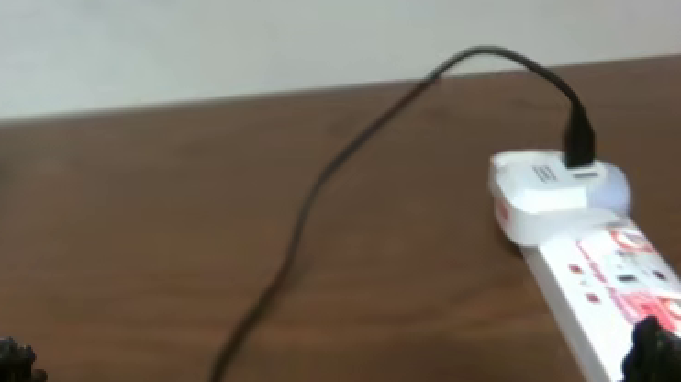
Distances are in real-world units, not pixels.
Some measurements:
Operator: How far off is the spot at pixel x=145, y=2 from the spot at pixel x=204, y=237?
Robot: 27.4 centimeters
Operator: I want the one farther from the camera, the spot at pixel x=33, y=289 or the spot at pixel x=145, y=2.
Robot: the spot at pixel x=145, y=2
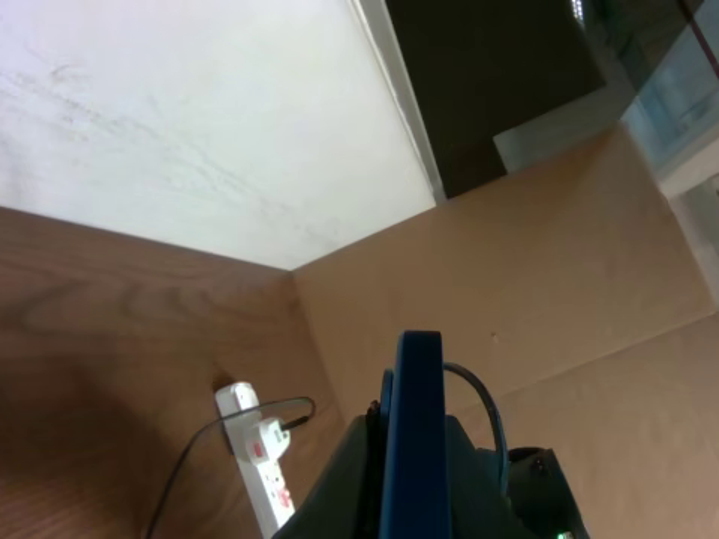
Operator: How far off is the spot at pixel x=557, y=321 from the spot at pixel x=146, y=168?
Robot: 75.5 centimeters
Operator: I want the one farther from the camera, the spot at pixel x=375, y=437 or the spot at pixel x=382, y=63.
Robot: the spot at pixel x=382, y=63
